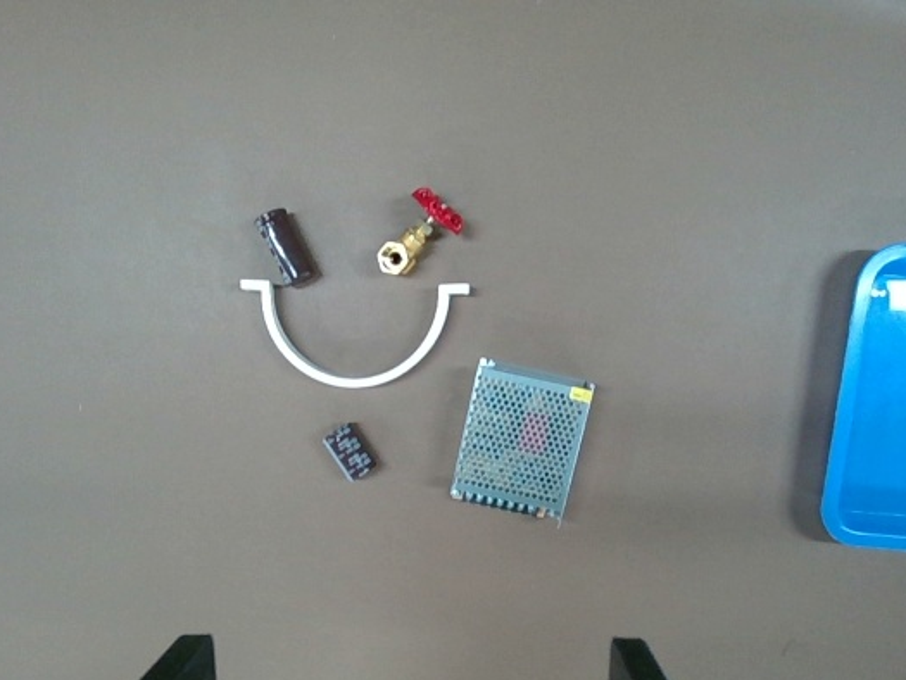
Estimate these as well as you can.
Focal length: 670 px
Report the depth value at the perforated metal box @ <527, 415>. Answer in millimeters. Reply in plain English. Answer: The perforated metal box @ <527, 415> appears at a camera distance of 577 millimeters.
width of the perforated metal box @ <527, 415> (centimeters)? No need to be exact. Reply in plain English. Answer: The width across the perforated metal box @ <527, 415> works out to 10 centimeters.
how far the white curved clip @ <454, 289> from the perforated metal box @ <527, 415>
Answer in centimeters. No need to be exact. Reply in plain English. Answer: From the white curved clip @ <454, 289> to the perforated metal box @ <527, 415> it is 13 centimeters.
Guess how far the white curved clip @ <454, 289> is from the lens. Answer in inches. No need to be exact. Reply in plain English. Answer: The white curved clip @ <454, 289> appears at a camera distance of 23 inches.
